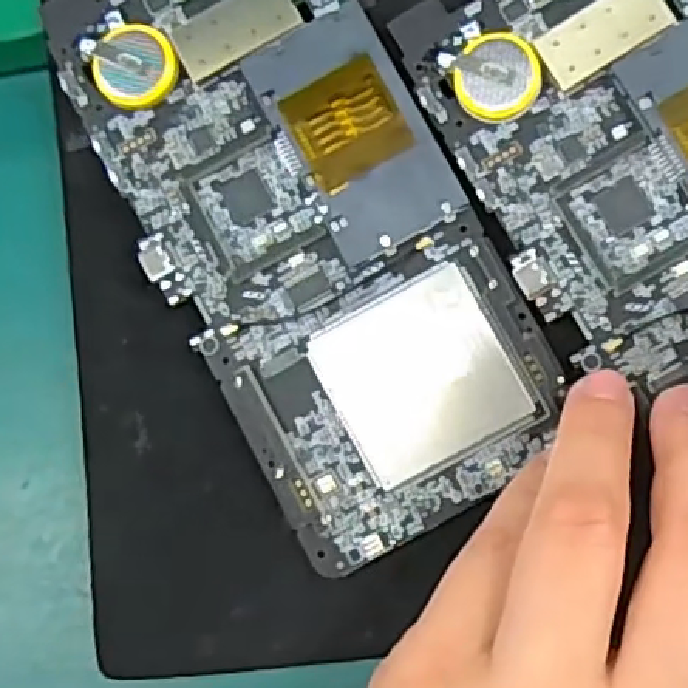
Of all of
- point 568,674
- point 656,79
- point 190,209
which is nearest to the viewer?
point 568,674

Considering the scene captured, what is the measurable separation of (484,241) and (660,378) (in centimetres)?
5.2

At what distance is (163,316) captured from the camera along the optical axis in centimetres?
21.9

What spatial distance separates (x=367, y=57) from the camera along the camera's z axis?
210 millimetres

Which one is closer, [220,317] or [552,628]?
[552,628]

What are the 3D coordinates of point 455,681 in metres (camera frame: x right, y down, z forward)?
(0.019, 0.059, 0.151)

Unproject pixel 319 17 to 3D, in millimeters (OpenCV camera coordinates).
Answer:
(-6, -77, 213)

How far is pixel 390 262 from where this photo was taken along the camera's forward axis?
209 millimetres

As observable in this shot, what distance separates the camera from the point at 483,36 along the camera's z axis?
21.0 centimetres

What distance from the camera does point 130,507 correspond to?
0.222m

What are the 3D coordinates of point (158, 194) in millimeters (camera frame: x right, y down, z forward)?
(-44, -36, 219)

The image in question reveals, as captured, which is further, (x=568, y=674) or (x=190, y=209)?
(x=190, y=209)

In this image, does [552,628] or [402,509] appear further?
[402,509]

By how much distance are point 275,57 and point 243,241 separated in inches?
1.74

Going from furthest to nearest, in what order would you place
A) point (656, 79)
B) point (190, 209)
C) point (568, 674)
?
point (190, 209)
point (656, 79)
point (568, 674)

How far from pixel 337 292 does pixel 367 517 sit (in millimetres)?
53

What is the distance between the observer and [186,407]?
8.59 inches

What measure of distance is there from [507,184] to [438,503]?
77 millimetres

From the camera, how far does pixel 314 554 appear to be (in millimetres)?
207

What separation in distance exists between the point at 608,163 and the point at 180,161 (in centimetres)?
10.2

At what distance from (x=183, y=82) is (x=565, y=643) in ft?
0.509

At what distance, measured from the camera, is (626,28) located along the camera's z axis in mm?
200

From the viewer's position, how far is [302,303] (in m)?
0.211
